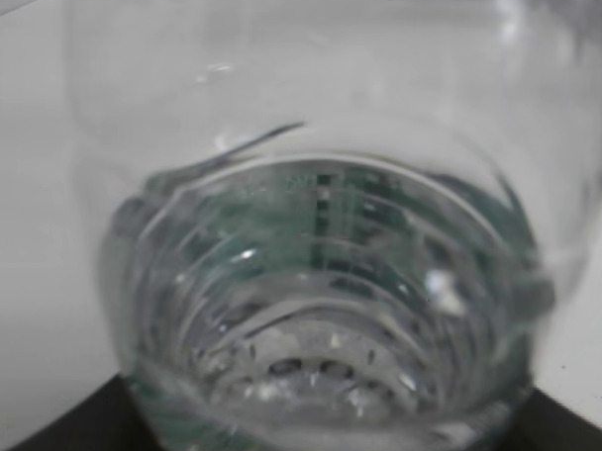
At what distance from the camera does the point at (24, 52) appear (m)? Estimated at 0.397 meters.
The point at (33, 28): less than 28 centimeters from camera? no
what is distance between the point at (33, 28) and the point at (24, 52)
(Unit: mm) ~64 millimeters
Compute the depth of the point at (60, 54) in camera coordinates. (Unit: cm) The camera is 39.6 centimeters from the point at (60, 54).
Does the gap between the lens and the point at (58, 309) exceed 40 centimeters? no
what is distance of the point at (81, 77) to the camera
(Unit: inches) 14.5 inches or so.
